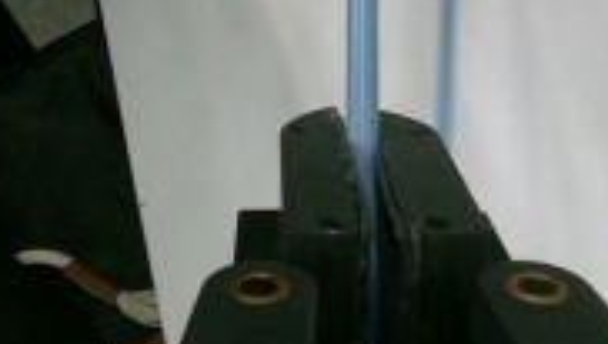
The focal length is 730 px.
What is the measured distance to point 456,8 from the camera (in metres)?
0.25

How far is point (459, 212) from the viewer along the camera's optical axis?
8.4 centimetres

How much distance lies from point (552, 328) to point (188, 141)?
0.20 meters

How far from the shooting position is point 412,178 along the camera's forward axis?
0.09 m

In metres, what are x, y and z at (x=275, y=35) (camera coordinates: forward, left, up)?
(0.263, 0.010, 0.050)

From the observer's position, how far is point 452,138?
22.9cm

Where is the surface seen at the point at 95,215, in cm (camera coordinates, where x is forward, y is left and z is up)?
(36.8, 10.6, -2.2)

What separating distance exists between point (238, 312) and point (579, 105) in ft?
0.59

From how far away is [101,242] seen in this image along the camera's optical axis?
362mm

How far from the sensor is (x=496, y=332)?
0.07m

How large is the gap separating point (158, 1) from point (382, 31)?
0.09 metres

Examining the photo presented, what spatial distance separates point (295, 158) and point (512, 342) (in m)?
0.04

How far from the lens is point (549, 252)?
0.680 feet

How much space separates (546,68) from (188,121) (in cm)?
12.2

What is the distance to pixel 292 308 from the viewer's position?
70mm

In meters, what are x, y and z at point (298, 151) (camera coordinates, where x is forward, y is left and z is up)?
(0.098, 0.001, 0.003)

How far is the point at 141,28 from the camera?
282 millimetres
